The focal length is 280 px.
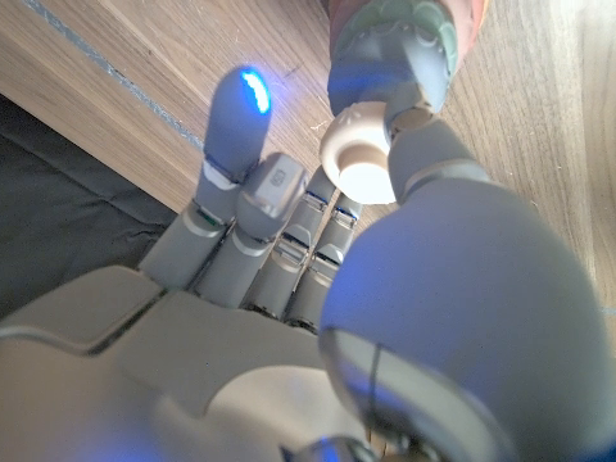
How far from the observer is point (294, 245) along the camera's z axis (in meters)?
0.128

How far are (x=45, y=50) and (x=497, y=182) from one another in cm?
51.3

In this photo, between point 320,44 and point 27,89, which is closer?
point 320,44

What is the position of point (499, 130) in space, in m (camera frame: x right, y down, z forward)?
(0.154, -0.075, 0.255)

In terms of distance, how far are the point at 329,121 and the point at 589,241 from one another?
0.987ft

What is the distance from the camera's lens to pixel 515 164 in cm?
27.9

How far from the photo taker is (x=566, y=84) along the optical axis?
8.49 inches

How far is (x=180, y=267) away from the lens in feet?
0.273

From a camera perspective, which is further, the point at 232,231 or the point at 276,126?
the point at 276,126

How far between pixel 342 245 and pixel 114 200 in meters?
0.578

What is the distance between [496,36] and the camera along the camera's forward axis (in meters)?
0.200

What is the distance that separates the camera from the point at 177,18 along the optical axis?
239 millimetres

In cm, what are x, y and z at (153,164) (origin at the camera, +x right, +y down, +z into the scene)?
(-26.4, -10.4, 46.0)

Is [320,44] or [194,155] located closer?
[320,44]

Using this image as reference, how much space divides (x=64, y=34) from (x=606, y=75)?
1.517ft

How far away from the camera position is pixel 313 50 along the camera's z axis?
9.25 inches

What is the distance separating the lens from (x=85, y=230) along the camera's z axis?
1.621 ft
